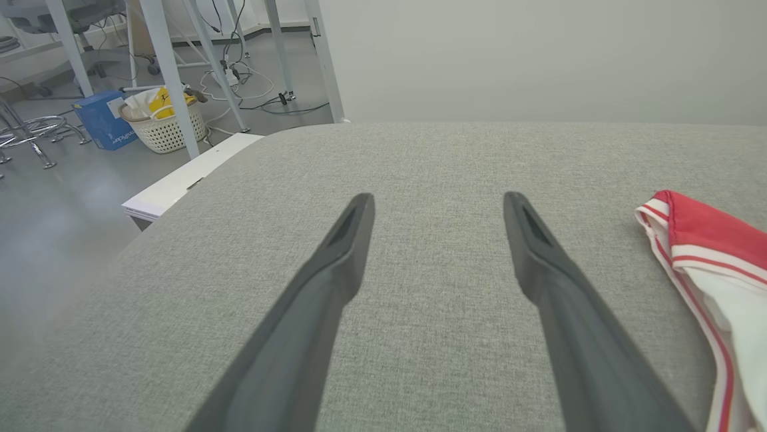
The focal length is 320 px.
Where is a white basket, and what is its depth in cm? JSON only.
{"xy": [164, 129], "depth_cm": 118.3}
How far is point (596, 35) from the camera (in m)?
0.54
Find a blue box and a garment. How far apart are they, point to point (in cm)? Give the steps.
Blue box: pixel (99, 118), depth ≈ 122.0 cm
Garment: pixel (766, 299), depth ≈ 16.2 cm
Offset in the image plane ≈ 149.5 cm
Depth offset = 122.0 - 16.2 = 105.8 cm
Total distance = sqrt(offset in the image plane^2 + depth offset^2) = sqrt(149.5^2 + 105.8^2) = 183.1 cm
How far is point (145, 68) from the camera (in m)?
2.15
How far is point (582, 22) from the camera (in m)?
0.53
